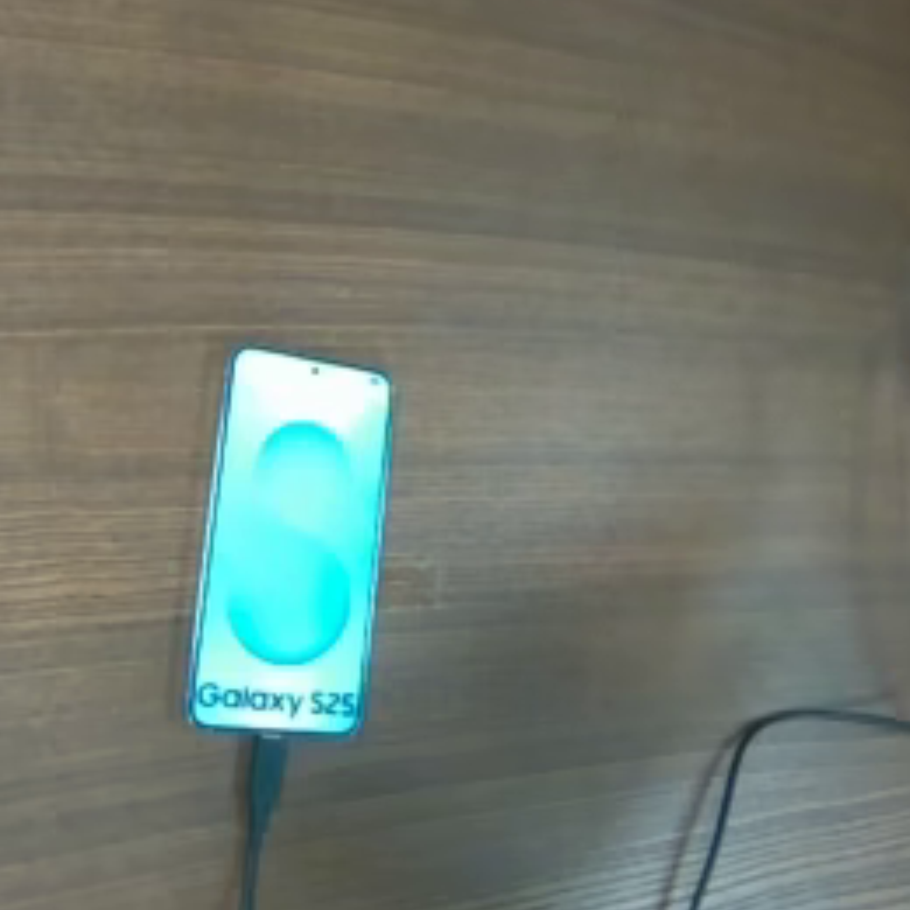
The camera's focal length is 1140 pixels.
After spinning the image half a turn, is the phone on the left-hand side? No.
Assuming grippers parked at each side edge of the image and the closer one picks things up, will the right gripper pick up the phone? No.
